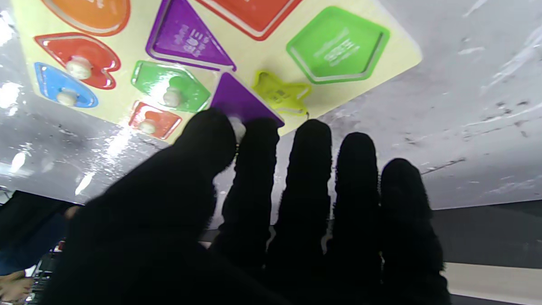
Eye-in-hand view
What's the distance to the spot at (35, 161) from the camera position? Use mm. 395
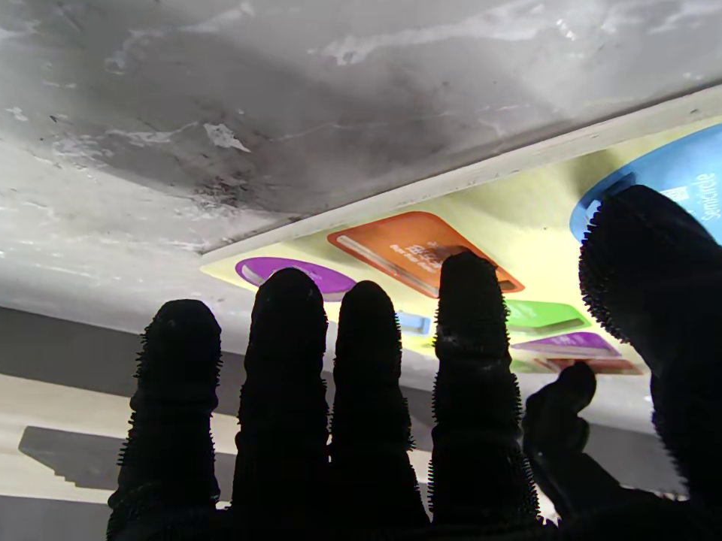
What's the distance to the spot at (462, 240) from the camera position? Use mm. 105
